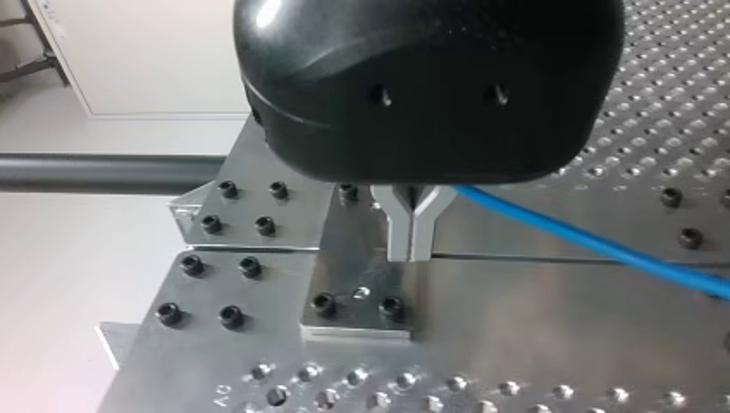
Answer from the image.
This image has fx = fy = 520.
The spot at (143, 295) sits 1.169 metres from the camera.
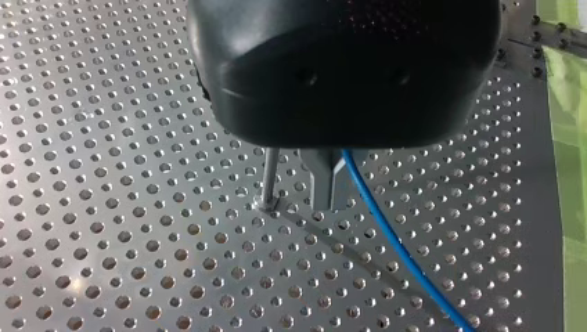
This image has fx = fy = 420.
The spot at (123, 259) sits 0.276 metres from the camera.
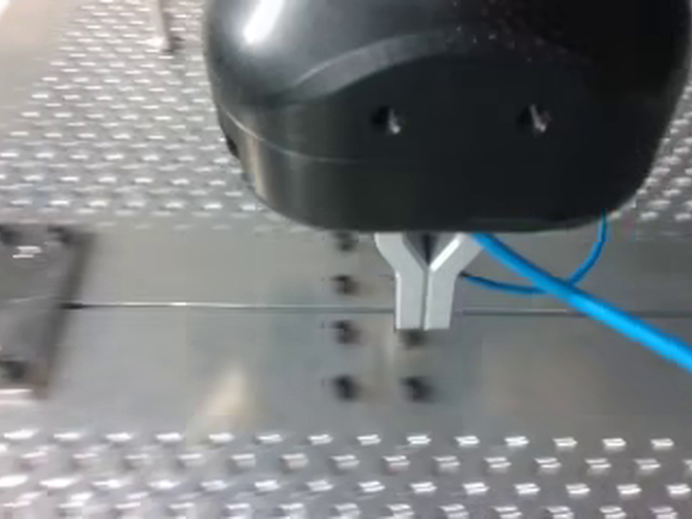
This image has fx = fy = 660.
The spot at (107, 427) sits 0.268 metres from the camera.
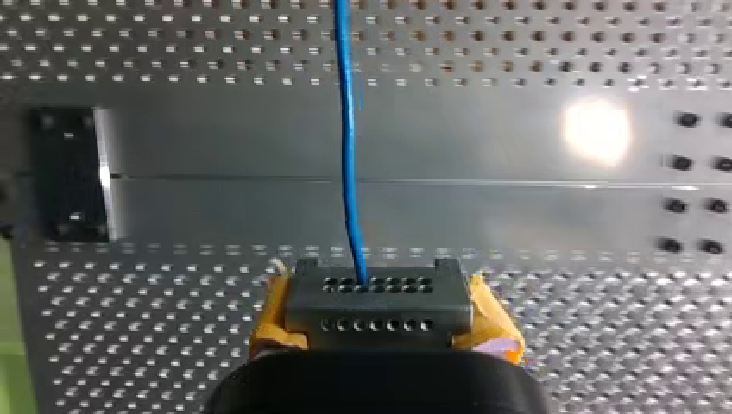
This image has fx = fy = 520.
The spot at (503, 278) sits 0.394 metres from the camera.
